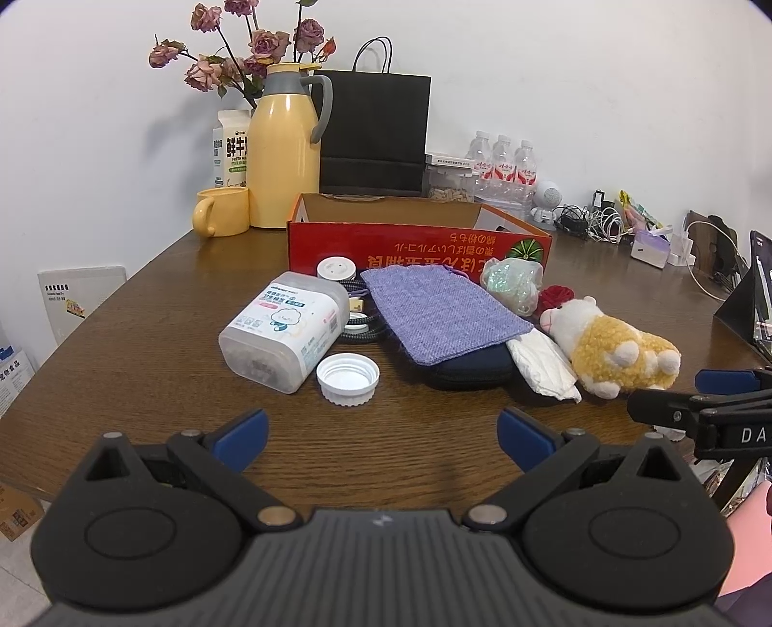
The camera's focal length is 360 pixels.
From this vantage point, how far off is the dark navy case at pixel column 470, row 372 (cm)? Its depth is about 24.5 cm.
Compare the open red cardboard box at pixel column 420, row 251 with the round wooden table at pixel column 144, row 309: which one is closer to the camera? That's the round wooden table.
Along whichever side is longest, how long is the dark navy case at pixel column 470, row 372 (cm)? 6.3 cm end to end.
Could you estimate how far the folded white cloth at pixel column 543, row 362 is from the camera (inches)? Somewhere near 9.7 in.
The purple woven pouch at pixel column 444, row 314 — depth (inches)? Looks like 11.0 in.
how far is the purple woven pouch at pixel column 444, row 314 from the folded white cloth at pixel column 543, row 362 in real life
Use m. Estimated: 0.086 m.
